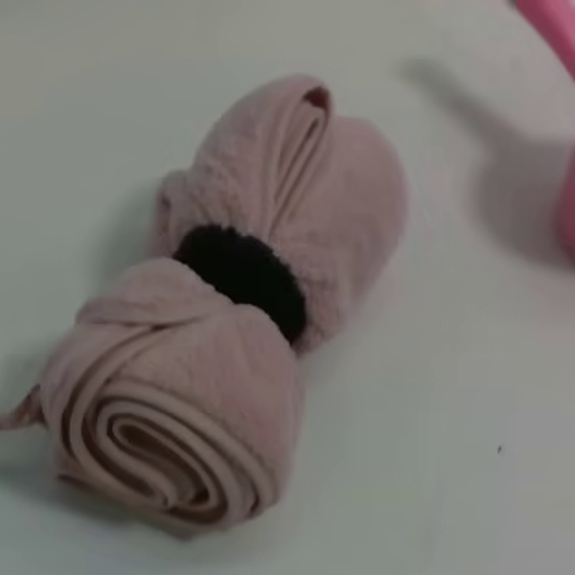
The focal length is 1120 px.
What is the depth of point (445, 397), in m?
0.478
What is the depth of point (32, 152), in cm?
57.6
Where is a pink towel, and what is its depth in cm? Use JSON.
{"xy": [168, 397], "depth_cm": 39.7}
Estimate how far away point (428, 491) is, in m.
0.449
